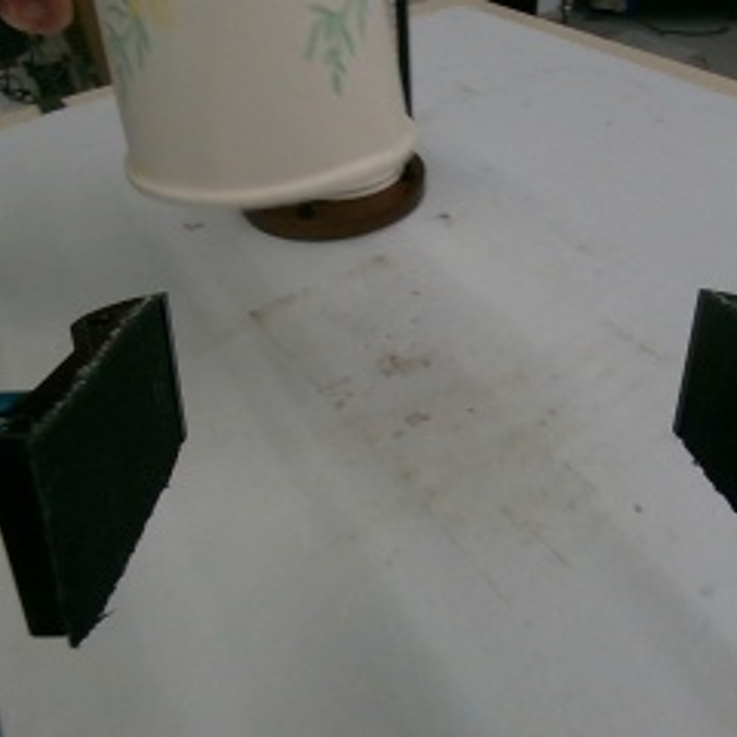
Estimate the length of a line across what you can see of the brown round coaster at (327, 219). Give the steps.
Actual span: about 8.6 cm
Opposite edges: (273, 234), (422, 184)
Apparent span = sqrt((422 - 273)^2 + (234 - 184)^2) = 157 px
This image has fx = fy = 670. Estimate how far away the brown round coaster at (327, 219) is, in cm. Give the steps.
Distance = focal length * actual span / apparent span = 670 * 8.6 / 157 = 36.7 cm
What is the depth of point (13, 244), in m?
0.367
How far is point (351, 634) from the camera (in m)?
0.194
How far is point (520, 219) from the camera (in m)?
0.351
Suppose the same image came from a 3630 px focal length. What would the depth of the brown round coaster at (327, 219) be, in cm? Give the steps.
Distance = focal length * actual span / apparent span = 3630 * 8.6 / 157 = 198.8 cm
